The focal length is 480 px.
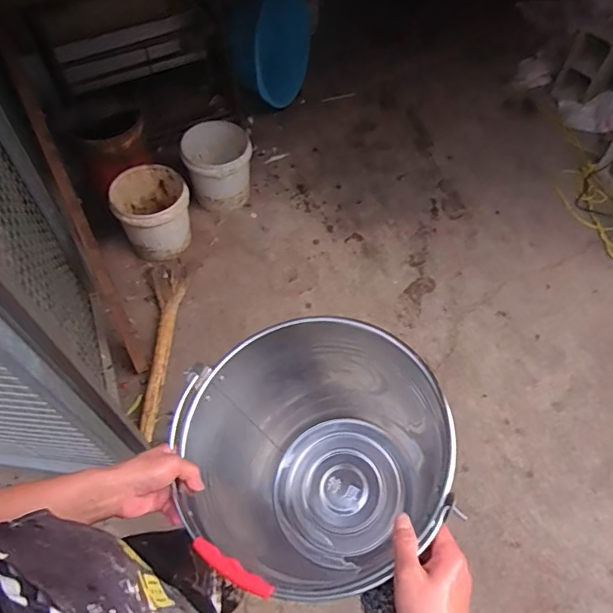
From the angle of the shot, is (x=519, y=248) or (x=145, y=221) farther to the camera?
(x=519, y=248)

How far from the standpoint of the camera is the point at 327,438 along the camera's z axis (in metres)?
0.790

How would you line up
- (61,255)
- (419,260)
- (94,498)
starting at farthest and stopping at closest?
(419,260) > (61,255) > (94,498)

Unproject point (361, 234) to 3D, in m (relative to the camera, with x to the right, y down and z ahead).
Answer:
(0.228, -0.297, 1.995)

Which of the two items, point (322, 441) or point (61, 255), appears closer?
point (322, 441)

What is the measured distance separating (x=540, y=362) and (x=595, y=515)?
19.64 inches

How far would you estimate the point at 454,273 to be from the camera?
187.3 centimetres

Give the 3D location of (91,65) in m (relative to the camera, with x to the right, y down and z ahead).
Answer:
(-0.893, -1.003, 2.015)

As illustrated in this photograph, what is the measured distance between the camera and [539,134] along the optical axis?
2.362 m

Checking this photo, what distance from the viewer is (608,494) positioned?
56.40 inches

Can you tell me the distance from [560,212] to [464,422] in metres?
1.095

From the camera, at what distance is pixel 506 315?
1787mm

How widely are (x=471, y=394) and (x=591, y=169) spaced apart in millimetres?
1290

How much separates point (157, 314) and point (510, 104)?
2058 mm

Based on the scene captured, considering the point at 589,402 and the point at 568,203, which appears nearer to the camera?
the point at 589,402

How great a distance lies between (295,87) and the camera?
2358 mm

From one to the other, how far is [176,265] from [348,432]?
50.46 inches

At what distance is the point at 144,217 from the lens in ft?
5.597

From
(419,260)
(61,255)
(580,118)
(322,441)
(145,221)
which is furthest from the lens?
(580,118)

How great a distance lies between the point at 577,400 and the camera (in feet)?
5.242

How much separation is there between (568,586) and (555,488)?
0.834ft

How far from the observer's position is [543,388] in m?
1.627

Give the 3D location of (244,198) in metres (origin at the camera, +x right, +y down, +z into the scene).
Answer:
(-0.263, -0.461, 2.064)
